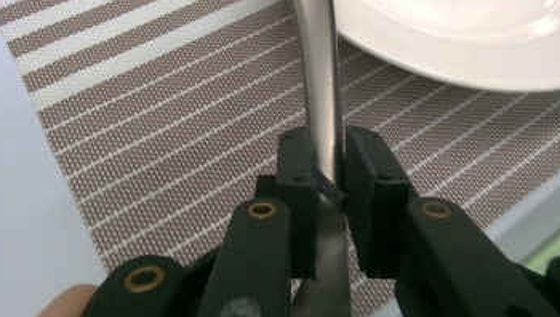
Compute the norm of the vector from the spot at pixel (120, 88) to the spot at pixel (529, 165). Use meters. Format: JSON
=> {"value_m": 0.20}
Depth to the spot at pixel (15, 314), please. Use meters. Format: JSON
=> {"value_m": 0.13}
Find the real distance, not the image one, between the plate at pixel (480, 25) and the utensil at pixel (320, 81). Use meters. Format: JSON
=> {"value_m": 0.13}
Say whether the plate at pixel (480, 25) is located less than 0.4 metres from the camera that shot this. Format: JSON
=> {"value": true}
